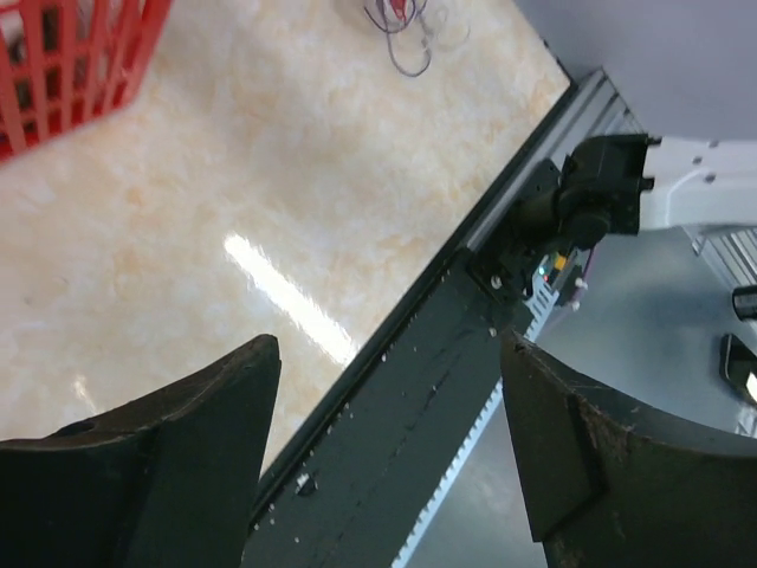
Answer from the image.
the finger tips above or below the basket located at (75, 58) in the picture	Below.
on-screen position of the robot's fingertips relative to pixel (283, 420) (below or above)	Above.
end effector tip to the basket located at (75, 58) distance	22.2 cm.
